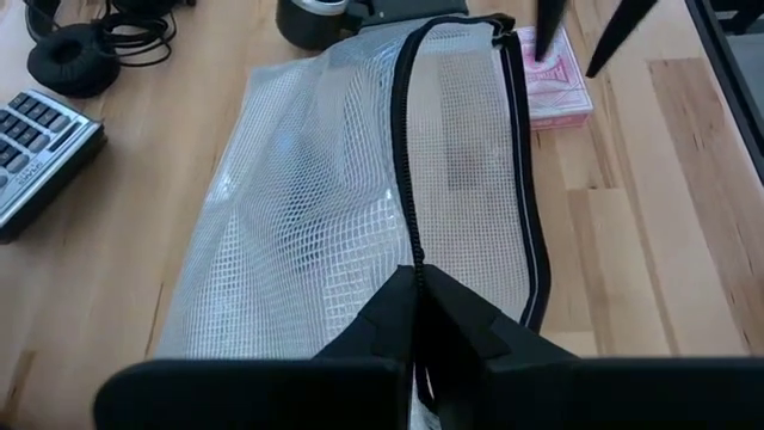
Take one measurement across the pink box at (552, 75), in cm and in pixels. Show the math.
Real span ≈ 4.3 cm
Opposite edges: (525, 80), (580, 71)
Apparent span = √((580 - 525)² + (80 - 71)²) = 56 px
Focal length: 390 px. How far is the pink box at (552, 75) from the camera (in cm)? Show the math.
Depth = focal length · real span / apparent span = 390 · 4.3 / 56 = 29.9 cm
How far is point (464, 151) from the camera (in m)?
0.31
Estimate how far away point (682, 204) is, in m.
0.28
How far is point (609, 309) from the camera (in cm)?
25.4
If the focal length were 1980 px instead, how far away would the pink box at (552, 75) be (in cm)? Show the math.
Depth = focal length · real span / apparent span = 1980 · 4.3 / 56 = 152.0 cm
